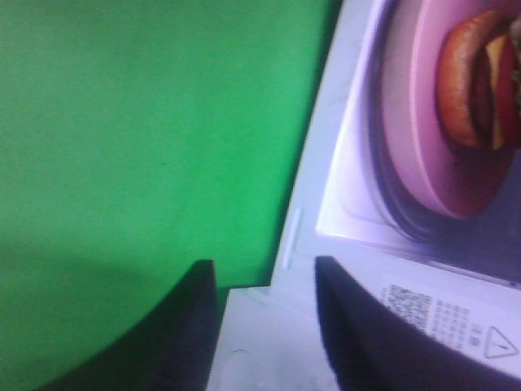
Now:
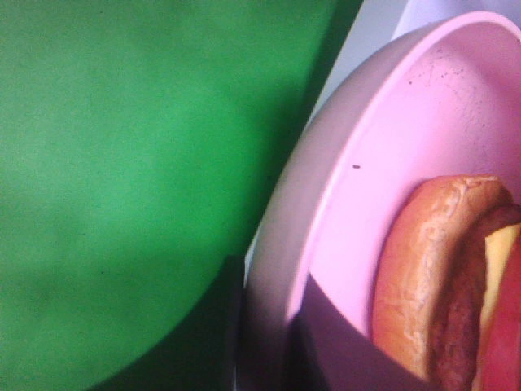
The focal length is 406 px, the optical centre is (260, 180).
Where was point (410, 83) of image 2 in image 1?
out of view
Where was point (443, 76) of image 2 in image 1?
out of view
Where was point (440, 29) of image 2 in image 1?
out of view
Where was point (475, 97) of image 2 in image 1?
out of view
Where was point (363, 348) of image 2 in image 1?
on the gripper
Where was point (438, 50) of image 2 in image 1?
out of view
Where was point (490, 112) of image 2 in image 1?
out of view
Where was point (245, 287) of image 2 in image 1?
on the gripper
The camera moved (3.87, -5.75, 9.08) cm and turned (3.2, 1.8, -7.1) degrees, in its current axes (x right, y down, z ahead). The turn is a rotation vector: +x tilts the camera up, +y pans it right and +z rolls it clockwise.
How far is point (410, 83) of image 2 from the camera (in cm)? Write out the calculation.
Same point in image 1: out of view, so can't triangulate
Depth ≈ 13.8 cm
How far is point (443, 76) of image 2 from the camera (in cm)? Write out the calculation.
Same point in image 1: out of view, so can't triangulate
Depth ≈ 14.5 cm
